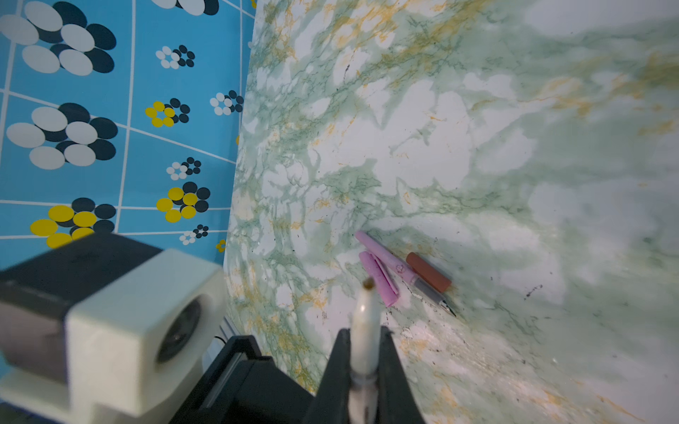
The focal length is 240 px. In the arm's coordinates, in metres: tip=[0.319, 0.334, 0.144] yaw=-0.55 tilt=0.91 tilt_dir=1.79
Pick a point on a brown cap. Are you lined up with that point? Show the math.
Brown cap: pixel (423, 268)
Where the gripper would land if it went straight down: (463, 289)
Error right in the image: about -0.030 m
Error up in the image: about 0.014 m
Image right, in the arm's axes = (cos(yaw), sin(yaw)) = (cos(-0.55), sin(-0.55)) = (0.853, -0.523)
Image up, in the arm's axes = (-sin(yaw), cos(yaw)) = (0.523, 0.853)
Move = error right * image right + error up * image up = -0.030 * (0.853, -0.523) + 0.014 * (0.523, 0.853) = (-0.018, 0.028) m
New position = tip + move = (0.319, 0.334) + (-0.018, 0.028) = (0.301, 0.362) m
Distance to move = sqrt((-0.018)^2 + 0.028^2) = 0.033 m
Lined up (within 0.02 m)? 0.033 >= 0.02, so no
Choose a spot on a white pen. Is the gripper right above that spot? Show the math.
White pen: pixel (364, 336)
Where the gripper would land if it went straight down: (463, 289)
Error right in the image: about 0.020 m (as if seen from straight overhead; perspective puts the point's pixel left of the landing spot)
Error up in the image: about 0.012 m (as if seen from straight overhead; perspective puts the point's pixel below the landing spot)
Image right, in the arm's axes = (cos(yaw), sin(yaw)) = (cos(-0.55), sin(-0.55)) = (0.853, -0.523)
Image up, in the arm's axes = (-sin(yaw), cos(yaw)) = (0.523, 0.853)
Move = error right * image right + error up * image up = 0.020 * (0.853, -0.523) + 0.012 * (0.523, 0.853) = (0.023, 0.000) m
New position = tip + move = (0.319, 0.334) + (0.023, 0.000) = (0.342, 0.334) m
Distance to move = sqrt(0.023^2 + 0.000^2) = 0.023 m
Lined up (within 0.02 m)? 0.023 >= 0.02, so no
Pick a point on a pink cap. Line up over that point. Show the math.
Pink cap: pixel (387, 290)
Where the gripper would land if it went straight down: (463, 289)
Error right in the image: about -0.069 m
Error up in the image: about -0.008 m
Image right, in the arm's axes = (cos(yaw), sin(yaw)) = (cos(-0.55), sin(-0.55)) = (0.853, -0.523)
Image up, in the arm's axes = (-sin(yaw), cos(yaw)) = (0.523, 0.853)
Move = error right * image right + error up * image up = -0.069 * (0.853, -0.523) + (-0.008) * (0.523, 0.853) = (-0.063, 0.029) m
New position = tip + move = (0.319, 0.334) + (-0.063, 0.029) = (0.256, 0.363) m
Distance to move = sqrt((-0.063)^2 + 0.029^2) = 0.069 m
Already lined up (within 0.02 m)? 0.069 >= 0.02, so no
